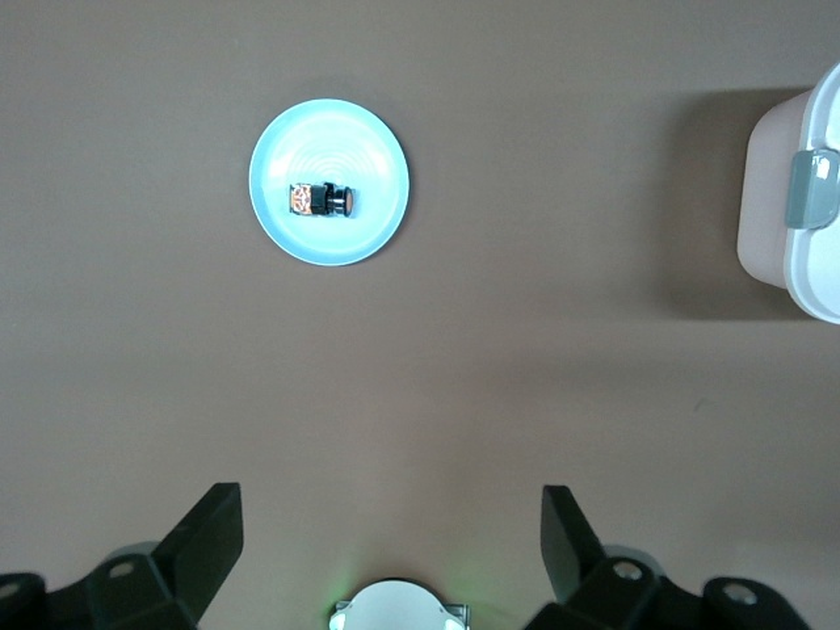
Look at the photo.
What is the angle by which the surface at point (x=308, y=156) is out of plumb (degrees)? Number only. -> 88
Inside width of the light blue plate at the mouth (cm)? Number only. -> 17
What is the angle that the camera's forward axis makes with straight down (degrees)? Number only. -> 12
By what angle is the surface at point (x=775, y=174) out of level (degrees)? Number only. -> 80
